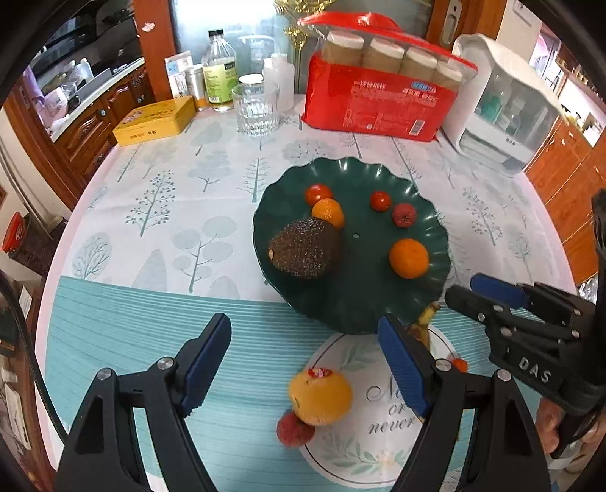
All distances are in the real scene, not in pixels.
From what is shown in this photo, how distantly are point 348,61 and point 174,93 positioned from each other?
1.364 ft

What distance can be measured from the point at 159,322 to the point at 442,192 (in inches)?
17.81

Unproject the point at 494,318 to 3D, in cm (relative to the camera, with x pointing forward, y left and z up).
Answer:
(9.9, -11.4, -3.7)

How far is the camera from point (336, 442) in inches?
6.82

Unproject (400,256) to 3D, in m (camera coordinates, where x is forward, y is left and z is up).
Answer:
(0.233, -0.105, 0.000)

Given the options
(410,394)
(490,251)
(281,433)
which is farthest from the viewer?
(490,251)

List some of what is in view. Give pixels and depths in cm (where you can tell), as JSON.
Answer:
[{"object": "lychee", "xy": [294, 430], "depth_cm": 15.7}, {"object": "white plate", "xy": [383, 458]}, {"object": "yellow-orange fruit", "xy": [320, 397], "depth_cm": 15.5}]

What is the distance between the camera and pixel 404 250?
0.232 metres

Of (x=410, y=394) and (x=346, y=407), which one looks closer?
(x=410, y=394)

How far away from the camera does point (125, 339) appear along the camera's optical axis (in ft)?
0.667

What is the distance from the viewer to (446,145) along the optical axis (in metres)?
0.410

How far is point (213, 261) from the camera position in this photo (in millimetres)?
256

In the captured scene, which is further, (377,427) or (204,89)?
(204,89)

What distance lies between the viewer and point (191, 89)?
1.220 feet

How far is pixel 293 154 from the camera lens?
1.145 feet

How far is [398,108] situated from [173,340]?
480 mm

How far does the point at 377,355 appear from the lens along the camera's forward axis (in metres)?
0.217

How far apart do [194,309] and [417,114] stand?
470 mm
